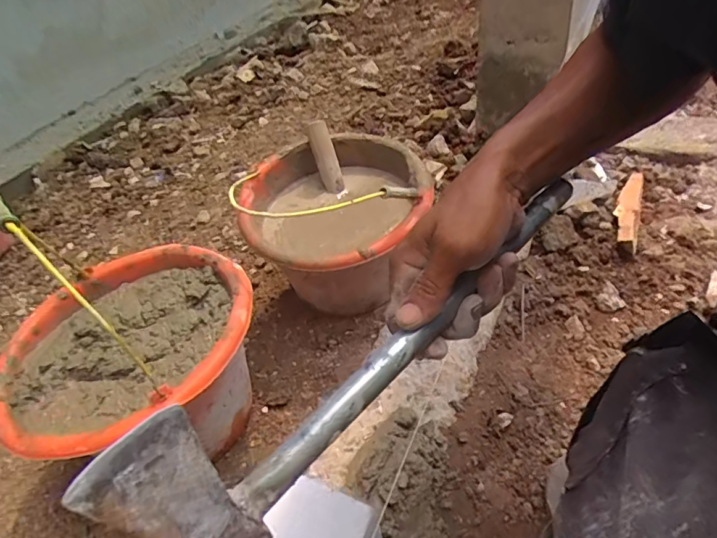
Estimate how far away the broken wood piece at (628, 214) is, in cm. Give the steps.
Edges: (634, 172), (624, 256)
Physical size ≈ 15.2 cm
Size in the image = √((634 - 624)² + (256 - 172)²) = 85 px
Focal length ≈ 490 px
Depth = focal length × physical size / size in the image = 490 × 15.2 / 85 = 87.6 cm
